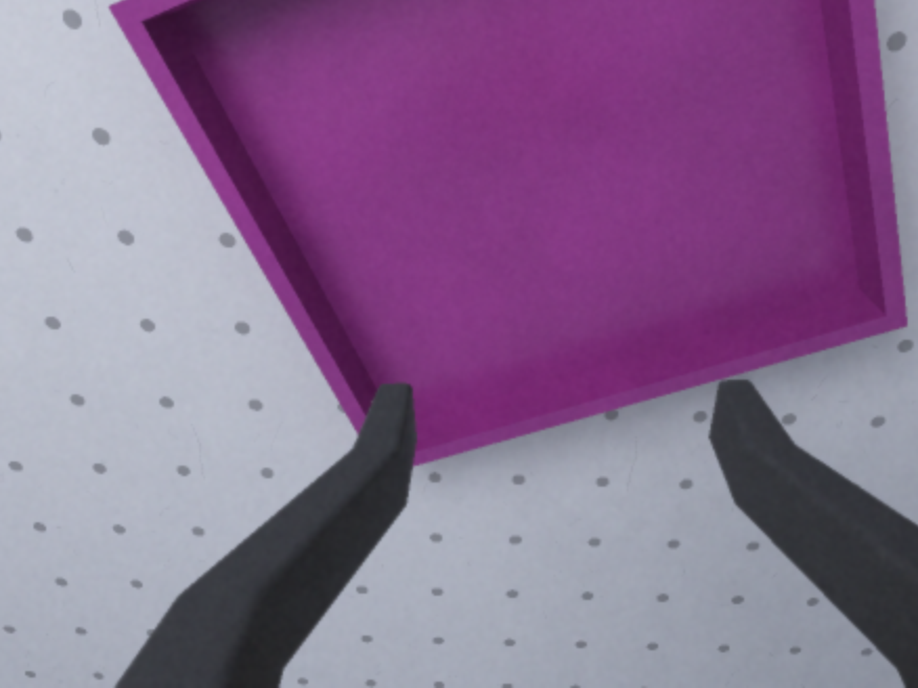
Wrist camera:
tool tip to the tray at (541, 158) along axis - 9.9 cm
wrist image vertical delta from the gripper axis to the tray - up 1.2 cm
forward fingertip travel left to pixel (780, 342) - 8.1 cm
pixel (780, 342) left or right of hand - right
